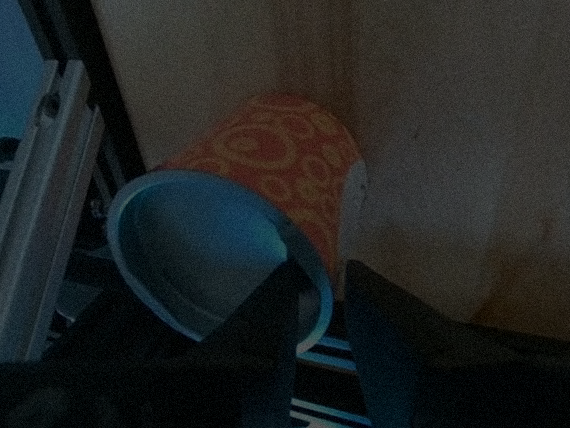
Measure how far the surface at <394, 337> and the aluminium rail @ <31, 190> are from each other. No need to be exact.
133 millimetres
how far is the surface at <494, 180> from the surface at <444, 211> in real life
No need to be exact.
19 millimetres
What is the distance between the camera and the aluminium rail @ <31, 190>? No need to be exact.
139 millimetres
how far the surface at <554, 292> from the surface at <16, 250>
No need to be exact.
190 millimetres
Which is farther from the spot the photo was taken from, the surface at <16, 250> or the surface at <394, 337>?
the surface at <16, 250>
